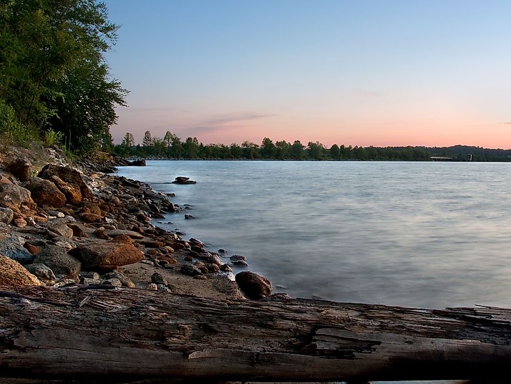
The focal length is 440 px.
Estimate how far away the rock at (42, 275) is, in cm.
447.3
